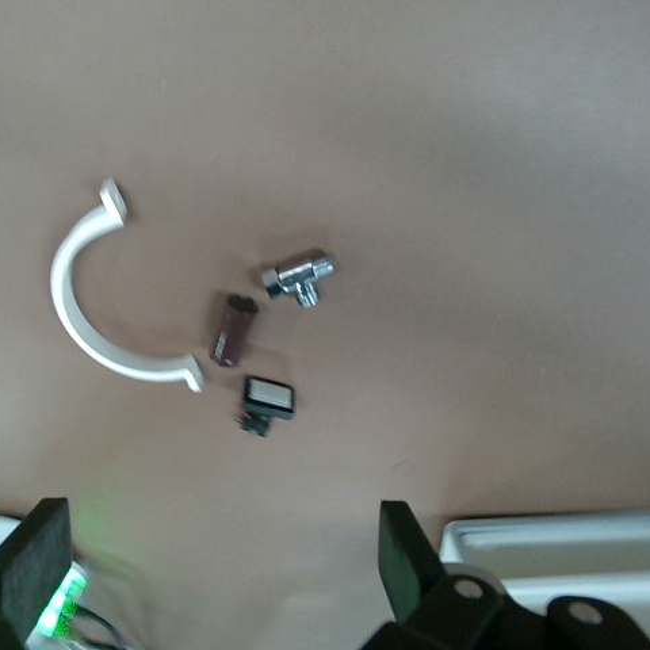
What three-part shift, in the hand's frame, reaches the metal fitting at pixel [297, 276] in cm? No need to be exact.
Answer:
right by 4 centimeters, then up by 8 centimeters, then forward by 28 centimeters
